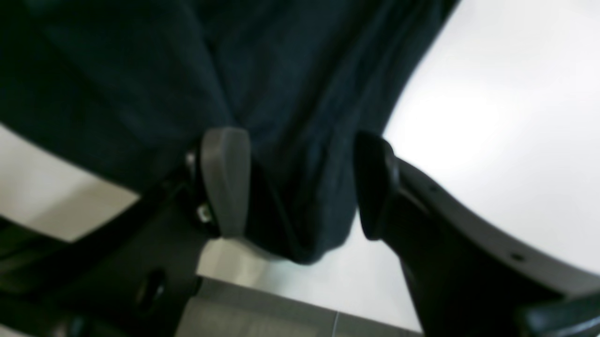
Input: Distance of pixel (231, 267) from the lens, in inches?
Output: 5.5 in.
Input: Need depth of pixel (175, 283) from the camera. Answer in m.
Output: 0.074 m.
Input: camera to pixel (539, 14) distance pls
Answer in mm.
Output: 152 mm.
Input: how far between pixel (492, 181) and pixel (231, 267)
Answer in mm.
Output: 160 mm.
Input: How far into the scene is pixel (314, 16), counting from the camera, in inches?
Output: 5.4 in.
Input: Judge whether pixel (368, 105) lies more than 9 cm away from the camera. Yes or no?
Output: Yes.
